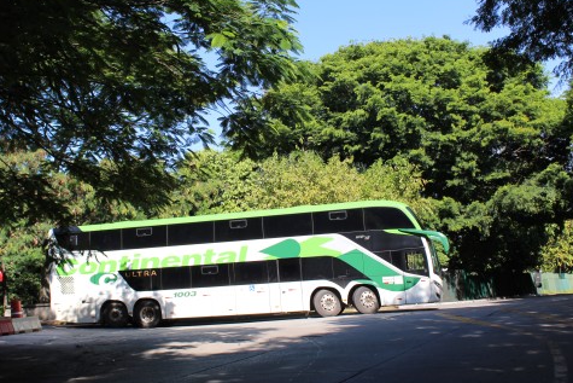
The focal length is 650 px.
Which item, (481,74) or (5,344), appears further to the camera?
(481,74)

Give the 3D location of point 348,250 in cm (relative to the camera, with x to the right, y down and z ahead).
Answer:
(228, 219, 2467)

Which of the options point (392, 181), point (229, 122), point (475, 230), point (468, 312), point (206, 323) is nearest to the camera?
point (229, 122)

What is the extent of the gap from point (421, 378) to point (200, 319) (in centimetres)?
2102

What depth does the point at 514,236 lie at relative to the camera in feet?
127

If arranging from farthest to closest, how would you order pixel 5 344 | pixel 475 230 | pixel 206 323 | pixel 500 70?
1. pixel 475 230
2. pixel 206 323
3. pixel 5 344
4. pixel 500 70

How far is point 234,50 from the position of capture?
29.3 feet

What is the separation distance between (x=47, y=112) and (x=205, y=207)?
23979 millimetres

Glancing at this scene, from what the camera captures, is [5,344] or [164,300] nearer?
[5,344]

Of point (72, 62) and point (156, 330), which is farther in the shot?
point (156, 330)

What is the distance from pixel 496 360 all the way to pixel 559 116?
2913 cm

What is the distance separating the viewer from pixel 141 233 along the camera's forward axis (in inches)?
1003

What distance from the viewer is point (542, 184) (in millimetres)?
35483

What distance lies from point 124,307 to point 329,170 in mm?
11764

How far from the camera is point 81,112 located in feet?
33.7

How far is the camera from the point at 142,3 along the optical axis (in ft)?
30.9

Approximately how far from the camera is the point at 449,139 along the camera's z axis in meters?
35.4

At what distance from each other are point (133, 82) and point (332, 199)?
67.5ft

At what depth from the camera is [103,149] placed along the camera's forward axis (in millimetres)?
12540

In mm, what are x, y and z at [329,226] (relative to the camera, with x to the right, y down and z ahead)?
(1620, 1307, 24790)

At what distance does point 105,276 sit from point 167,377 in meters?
16.5

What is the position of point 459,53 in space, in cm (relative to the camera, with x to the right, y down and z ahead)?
(1040, -832, 3993)

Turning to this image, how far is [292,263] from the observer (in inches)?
977
